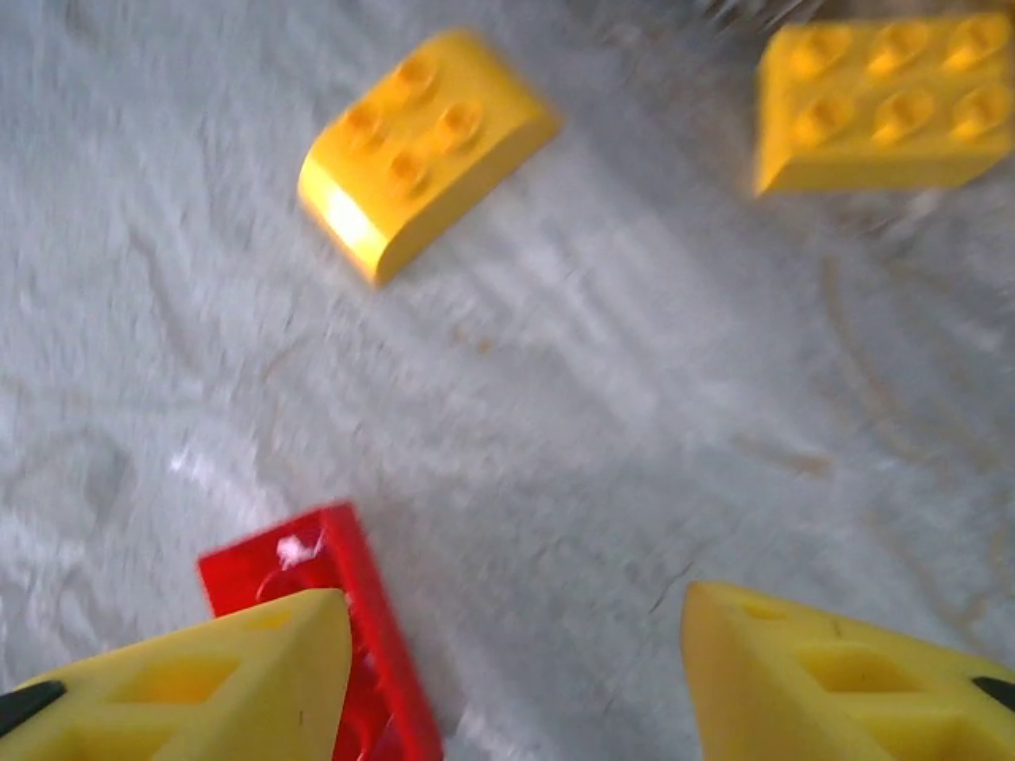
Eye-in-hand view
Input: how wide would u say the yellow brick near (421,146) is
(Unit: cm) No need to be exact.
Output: 4 cm
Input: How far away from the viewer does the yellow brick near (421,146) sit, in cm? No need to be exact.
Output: 14 cm
